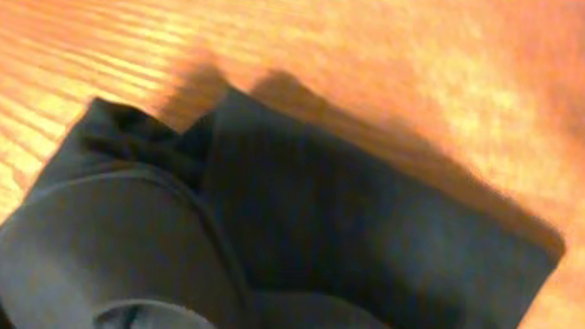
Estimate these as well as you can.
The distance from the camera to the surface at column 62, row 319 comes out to 18.0cm.
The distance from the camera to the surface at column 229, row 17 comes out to 28.8cm.
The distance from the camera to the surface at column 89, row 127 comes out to 24.7cm.
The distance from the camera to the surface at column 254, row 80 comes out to 27.7cm.
